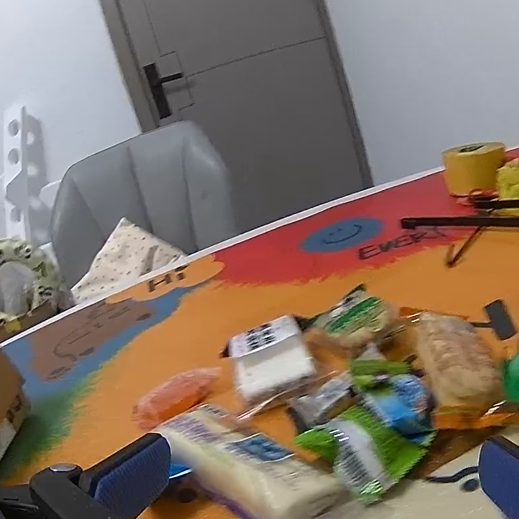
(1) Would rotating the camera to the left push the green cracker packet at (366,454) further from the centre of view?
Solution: yes
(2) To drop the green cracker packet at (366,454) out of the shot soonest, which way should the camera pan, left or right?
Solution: left
